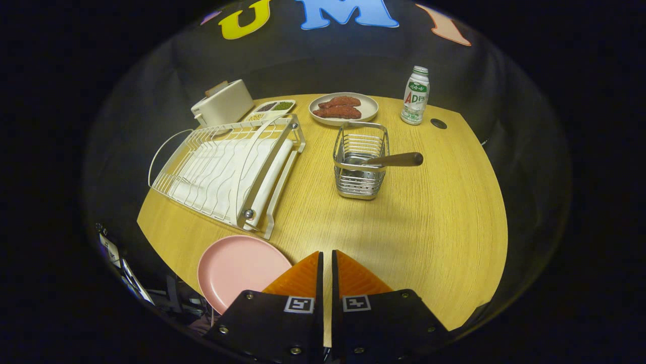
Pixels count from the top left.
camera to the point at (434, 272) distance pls around 6.6 in
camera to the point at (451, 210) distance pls around 8.9 in
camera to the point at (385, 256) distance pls around 8.0 in
